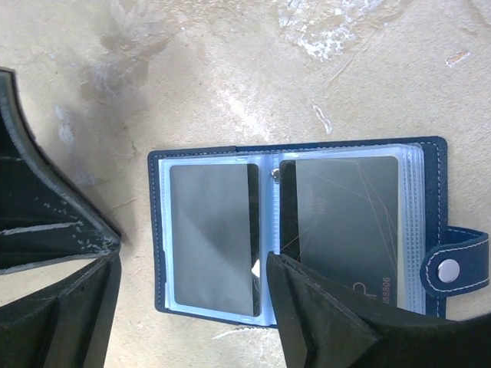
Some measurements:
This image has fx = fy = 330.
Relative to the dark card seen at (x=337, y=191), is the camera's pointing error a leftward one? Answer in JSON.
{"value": "yes"}
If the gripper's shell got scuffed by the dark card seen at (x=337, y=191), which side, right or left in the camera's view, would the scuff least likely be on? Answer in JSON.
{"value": "left"}
